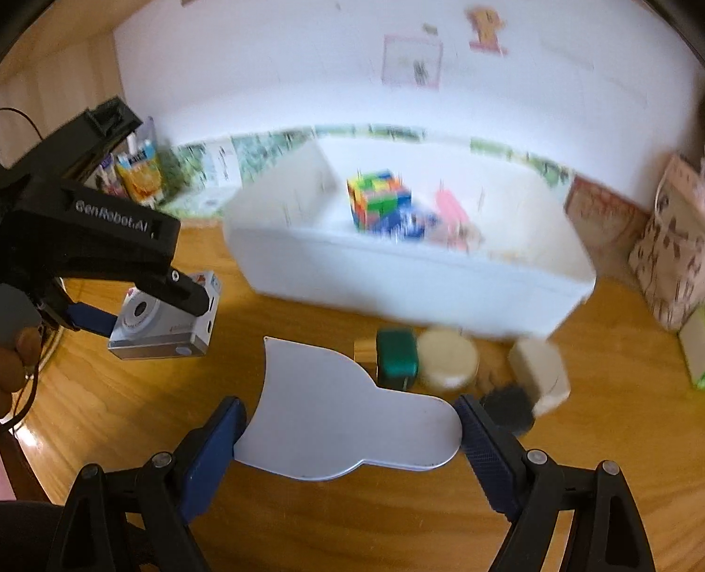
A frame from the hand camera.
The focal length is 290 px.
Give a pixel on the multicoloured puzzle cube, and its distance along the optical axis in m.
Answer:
column 377, row 199, 0.296 meters
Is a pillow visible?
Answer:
No
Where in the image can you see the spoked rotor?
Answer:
No spoked rotor in view, so I can't say.
